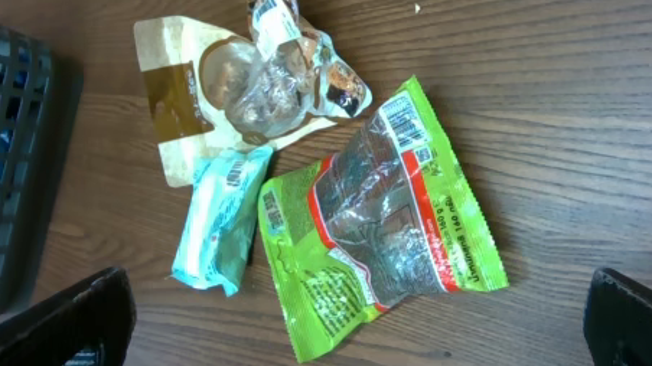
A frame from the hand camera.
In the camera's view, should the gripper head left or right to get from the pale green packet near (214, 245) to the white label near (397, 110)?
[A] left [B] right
B
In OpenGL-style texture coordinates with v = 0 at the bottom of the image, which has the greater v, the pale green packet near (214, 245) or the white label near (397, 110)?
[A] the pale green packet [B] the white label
B
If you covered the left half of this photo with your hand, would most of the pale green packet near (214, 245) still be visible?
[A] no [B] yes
A
